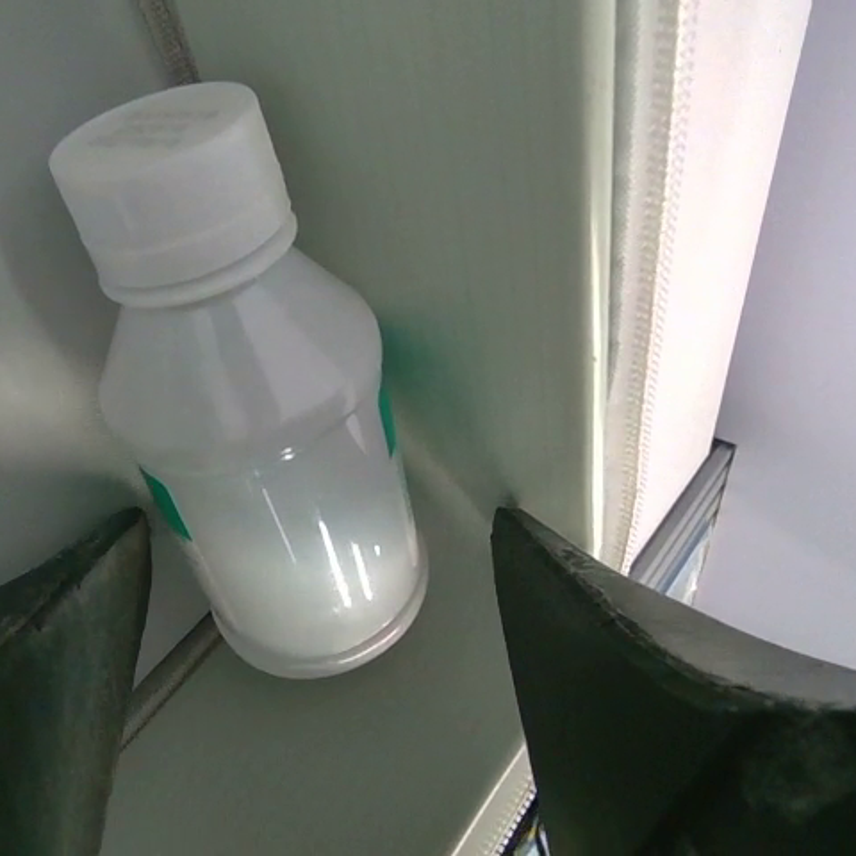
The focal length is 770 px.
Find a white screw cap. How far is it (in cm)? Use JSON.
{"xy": [177, 189], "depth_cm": 9.1}
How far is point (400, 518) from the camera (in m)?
0.136
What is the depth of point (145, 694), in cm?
16.7
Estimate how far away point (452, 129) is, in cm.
9.3
